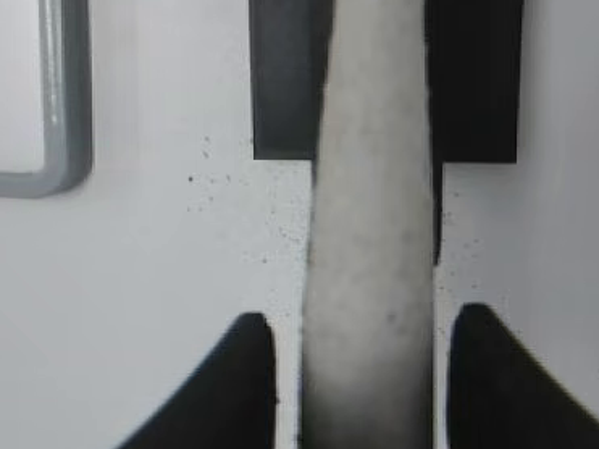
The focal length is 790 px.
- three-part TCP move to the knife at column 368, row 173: 0 cm right, 4 cm up and 1 cm back
